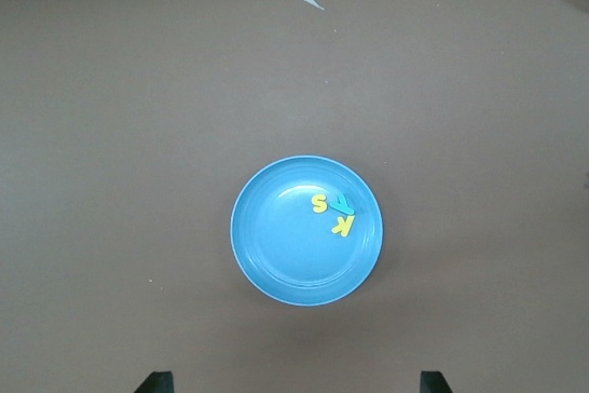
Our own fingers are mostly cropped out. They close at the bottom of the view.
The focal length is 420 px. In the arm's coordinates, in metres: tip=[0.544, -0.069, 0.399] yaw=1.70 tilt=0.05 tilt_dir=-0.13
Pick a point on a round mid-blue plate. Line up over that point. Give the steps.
Round mid-blue plate: pixel (305, 220)
Spot straight below the gripper: (321, 227)
Offset right in the image ≈ -0.021 m
Offset up in the image ≈ 0.009 m
Image right, in the arm's axes = (cos(yaw), sin(yaw)) = (cos(1.70), sin(1.70)) = (-0.129, 0.992)
Image up, in the arm's axes = (-sin(yaw), cos(yaw)) = (-0.992, -0.129)
Move = offset right × image right + offset up × image up = -0.021 × (-0.129, 0.992) + 0.009 × (-0.992, -0.129) = (-0.006, -0.022) m
New position = tip + move = (0.544, -0.069) + (-0.006, -0.022) = (0.538, -0.091) m
Length of the move = √((-0.006)² + (-0.022)²) = 0.023 m
Already lined up (within 0.02 m)? 0.023 ≥ 0.02, so no
